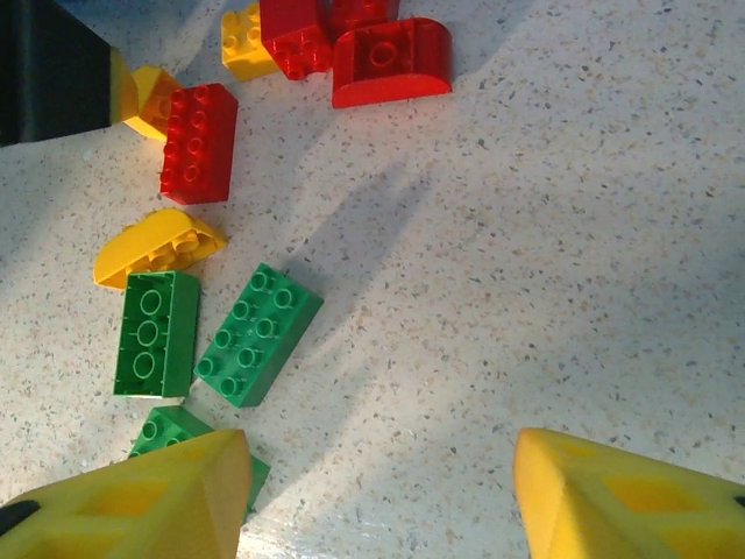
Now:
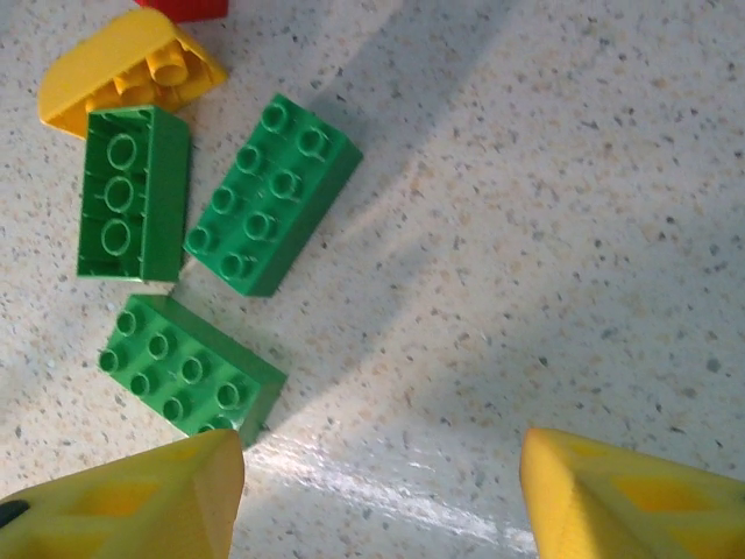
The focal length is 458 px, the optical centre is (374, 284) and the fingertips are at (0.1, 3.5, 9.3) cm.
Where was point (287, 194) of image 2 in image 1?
[267, 335]
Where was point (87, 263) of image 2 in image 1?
[121, 385]
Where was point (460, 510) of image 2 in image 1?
out of view
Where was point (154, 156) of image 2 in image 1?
[174, 305]
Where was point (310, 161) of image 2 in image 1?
[283, 311]
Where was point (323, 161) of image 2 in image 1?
[293, 309]
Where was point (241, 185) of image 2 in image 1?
[235, 326]
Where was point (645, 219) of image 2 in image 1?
[515, 345]
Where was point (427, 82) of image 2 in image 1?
[366, 249]
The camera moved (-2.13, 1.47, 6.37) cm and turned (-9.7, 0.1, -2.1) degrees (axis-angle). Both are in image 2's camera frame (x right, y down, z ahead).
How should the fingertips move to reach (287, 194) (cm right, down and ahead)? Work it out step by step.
Match in image 1: (267, 335)
Lens distortion: small
With the camera's turn undone = (267, 335) rotated by (9.7, -0.1, 2.1) degrees = (266, 253)
Disparity in y = 253 - 194 = 59 px
Pixels from centre = 253 - 284 = -31 px
Depth = (focal length × move down - pixels from centre × move ahead) / disparity = (458 × 1.47 - (-31) × 6.37) / 59 = (673.26 - (-197.47)) / 59 = 870.73 / 59 = 14.8 cm
Right of the camera = (x - centre x) × depth / focal length = (287 - 374) × 14.8 / 458 = -2.8 cm
Down from the camera = (y - centre y) × depth / focal length = (194 - 284) × 14.8 / 458 = -2.9 cm
Offset = (right, down, depth) - fingertips = (-2.8, -2.9, 14.8) - (0.1, 3.5, 9.3) = (-2.9, -6.4, 5.5) cm
If I closed now, would that point be between the fingertips? no
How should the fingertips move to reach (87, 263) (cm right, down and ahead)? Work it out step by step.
Match in image 1: (121, 385)
Lens distortion: small
With the camera's turn undone = (121, 385) rotated by (9.7, -0.1, 2.1) degrees = (123, 297)
Disparity in x = 123 - 87 = 36 px
Pixels from centre = 123 - 374 = -251 px
Depth = (focal length × move right - pixels from centre × move ahead) / disparity = (458 × (-2.13) - (-251) × 6.37) / 36 = (-975.54 - (-1598.87)) / 36 = 623.33 / 36 = 17.3 cm
Right of the camera ≈ -11.0 cm
Down from the camera ≈ -0.8 cm
Offset = (right, down, depth) - fingertips = (-11.0, -0.8, 17.3) - (0.1, 3.5, 9.3) = (-11.1, -4.3, 8.0) cm
If I closed now, would that point be between the fingertips? no
